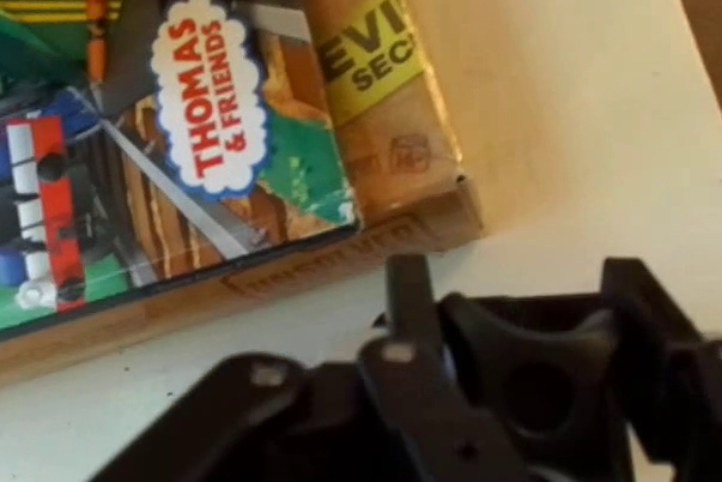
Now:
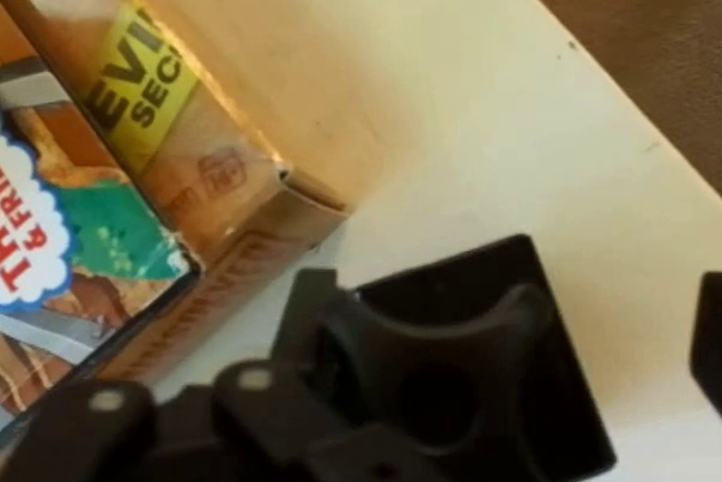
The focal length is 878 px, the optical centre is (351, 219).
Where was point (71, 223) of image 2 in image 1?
[270, 143]
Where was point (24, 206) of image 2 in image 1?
[237, 113]
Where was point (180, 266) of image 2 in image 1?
[347, 216]
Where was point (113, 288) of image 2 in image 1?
[283, 210]
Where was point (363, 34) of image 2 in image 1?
[559, 89]
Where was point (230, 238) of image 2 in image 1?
[392, 211]
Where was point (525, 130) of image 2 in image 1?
[666, 229]
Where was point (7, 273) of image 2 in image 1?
[201, 161]
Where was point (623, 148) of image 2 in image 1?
out of view
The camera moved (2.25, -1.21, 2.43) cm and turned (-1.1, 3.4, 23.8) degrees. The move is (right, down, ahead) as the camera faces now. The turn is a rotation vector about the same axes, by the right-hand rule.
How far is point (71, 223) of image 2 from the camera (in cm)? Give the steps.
Same point in image 1: (270, 143)
Lens distortion: small
Without the rotation = (270, 143) rotated by (1.1, -3.4, -23.8) degrees = (191, 176)
Shift in x = 191 - 71 = 120 px
Pixels from centre = 191 - 351 = -160 px
Depth = (focal length * move right - pixels from centre * move ahead) / shift = (878 * 2.25 - (-160) * 2.43) / 120 = (1975.5 - (-388.8)) / 120 = 2364.3 / 120 = 19.7 cm
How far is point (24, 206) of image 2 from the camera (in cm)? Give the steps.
Same point in image 1: (237, 113)
Lens distortion: small
Without the rotation = (237, 113) rotated by (1.1, -3.4, -23.8) degrees = (148, 162)
Shift in x = 148 - 24 = 124 px
Pixels from centre = 148 - 351 = -203 px
Depth = (focal length * move right - pixels from centre * move ahead) / shift = (878 * 2.25 - (-203) * 2.43) / 124 = (1975.5 - (-493.29)) / 124 = 2468.79 / 124 = 19.9 cm
